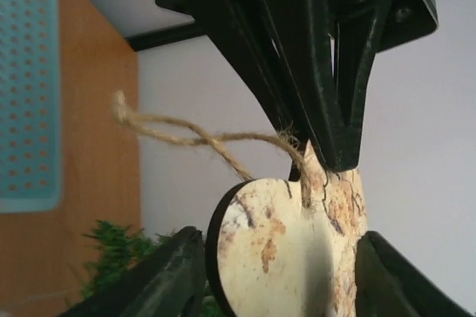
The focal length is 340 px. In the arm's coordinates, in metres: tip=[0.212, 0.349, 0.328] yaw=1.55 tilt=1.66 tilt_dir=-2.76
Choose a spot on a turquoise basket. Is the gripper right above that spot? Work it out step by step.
Turquoise basket: at (30, 43)
Where the gripper would land: (283, 241)
Error right in the image: about -0.167 m
Error up in the image: about 0.277 m
Image right, in the arm's axes = (cos(yaw), sin(yaw)) = (cos(1.55), sin(1.55)) = (0.021, 1.000)
Image up, in the arm's axes = (-sin(yaw), cos(yaw)) = (-1.000, 0.021)
Move = error right * image right + error up * image up = -0.167 * (0.021, 1.000) + 0.277 * (-1.000, 0.021) = (-0.281, -0.161) m
Goal = tip + move = (0.212, 0.349) + (-0.281, -0.161) = (-0.069, 0.188) m
Distance to move = sqrt((-0.281)^2 + (-0.161)^2) = 0.324 m
Lined up (within 0.02 m)? 0.324 >= 0.02, so no
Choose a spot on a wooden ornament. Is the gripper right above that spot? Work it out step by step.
Wooden ornament: at (280, 255)
Where the gripper would land: (283, 241)
Error right in the image: about -0.002 m
Error up in the image: about -0.011 m
Image right, in the arm's axes = (cos(yaw), sin(yaw)) = (cos(1.55), sin(1.55)) = (0.021, 1.000)
Image up, in the arm's axes = (-sin(yaw), cos(yaw)) = (-1.000, 0.021)
Move = error right * image right + error up * image up = -0.002 * (0.021, 1.000) + (-0.011) * (-1.000, 0.021) = (0.011, -0.002) m
Goal = tip + move = (0.212, 0.349) + (0.011, -0.002) = (0.223, 0.347) m
Distance to move = sqrt(0.011^2 + (-0.002)^2) = 0.011 m
Lined up (within 0.02 m)? 0.011 < 0.02, so yes
